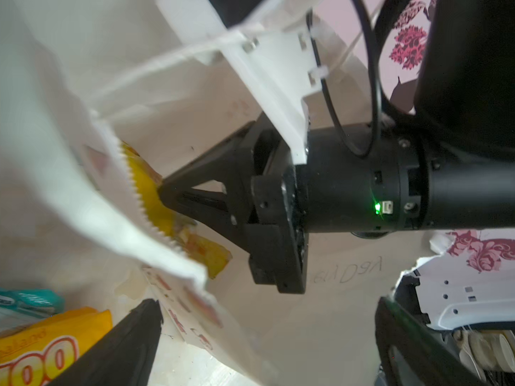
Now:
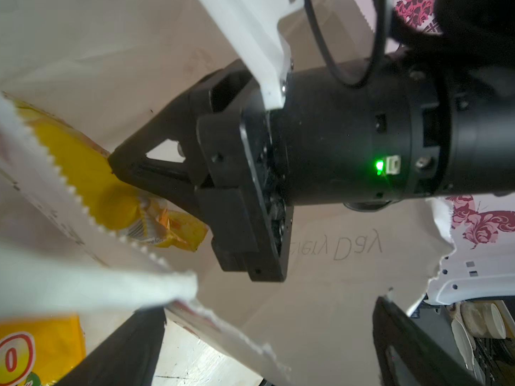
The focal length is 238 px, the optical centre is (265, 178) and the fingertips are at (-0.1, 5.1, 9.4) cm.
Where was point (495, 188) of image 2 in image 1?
[466, 226]
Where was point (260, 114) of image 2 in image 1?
[289, 167]
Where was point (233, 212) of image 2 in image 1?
[270, 240]
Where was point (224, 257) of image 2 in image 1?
[257, 273]
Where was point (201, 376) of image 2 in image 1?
out of view
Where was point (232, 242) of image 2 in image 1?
[266, 261]
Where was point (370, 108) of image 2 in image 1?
[370, 166]
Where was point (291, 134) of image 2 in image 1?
[311, 181]
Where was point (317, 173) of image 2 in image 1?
[330, 211]
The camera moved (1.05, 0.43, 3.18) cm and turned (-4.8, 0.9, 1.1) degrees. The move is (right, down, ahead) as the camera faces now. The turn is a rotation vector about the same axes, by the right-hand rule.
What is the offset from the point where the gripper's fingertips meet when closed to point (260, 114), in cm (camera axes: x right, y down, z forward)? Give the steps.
In image 1: (289, 167)
Lens distortion: small, but non-square pixels can throw off triangulation
Depth by eye: about 7.6 cm
Right of the camera: about -0.1 cm
Down from the camera: about -1.9 cm
From the fingertips = (right, down, depth) - fingertips = (-0.1, -1.9, 7.6) - (-0.1, 5.1, 9.4) = (0.0, -7.0, -1.8) cm
Between the fingers? no
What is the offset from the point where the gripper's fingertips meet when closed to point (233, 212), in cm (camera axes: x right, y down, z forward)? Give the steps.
In image 1: (270, 240)
Lens distortion: small
Without the rotation = (270, 240) rotated by (4.8, -0.9, -1.1) degrees = (267, 219)
Disparity in x = 267 - 233 = 34 px
Pixels from centre = 267 - 265 = 2 px
Depth = (focal length * move right - pixels from centre * move ahead) / disparity = (238 * 1.05 - 2 * 3.18) / 34 = (249.9 - 6.36) / 34 = 243.54 / 34 = 7.2 cm
Right of the camera = (x - centre x) * depth / focal length = (233 - 265) * 7.2 / 238 = -1.0 cm
Down from the camera = (y - centre y) * depth / focal length = (212 - 178) * 7.2 / 238 = 1.0 cm
From the fingertips = (right, down, depth) - fingertips = (-1.0, 1.0, 7.2) - (-0.1, 5.1, 9.4) = (-0.9, -4.1, -2.2) cm
Between the fingers? no
